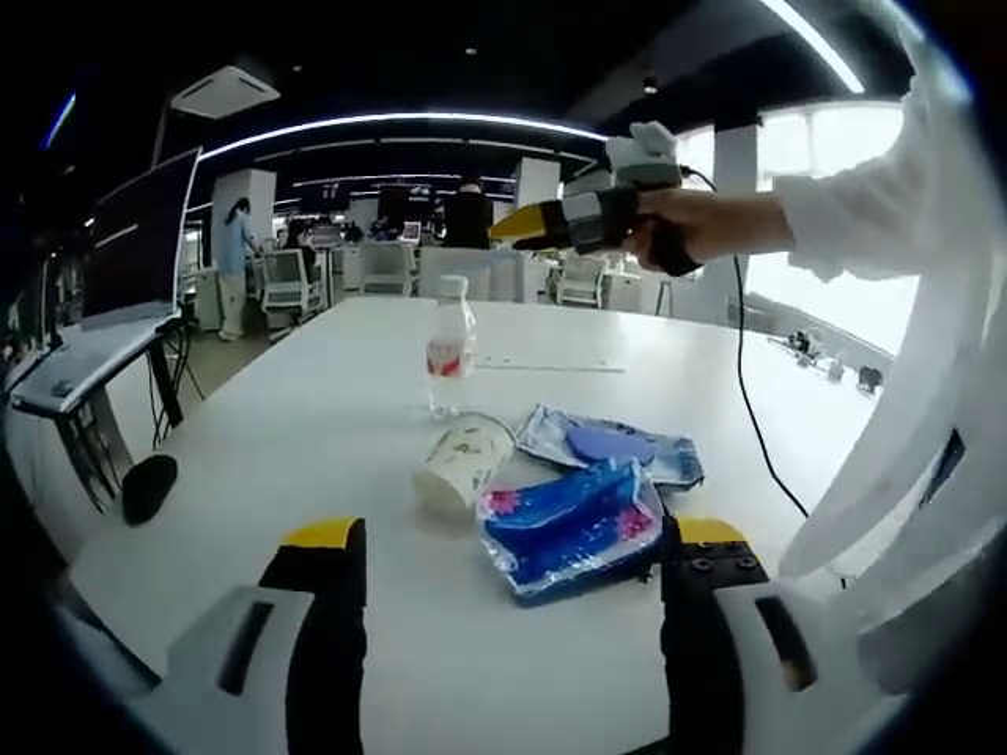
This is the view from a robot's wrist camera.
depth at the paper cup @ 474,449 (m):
0.27
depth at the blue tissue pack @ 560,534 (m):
0.23
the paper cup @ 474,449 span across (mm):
55
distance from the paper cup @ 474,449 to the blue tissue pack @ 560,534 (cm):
10
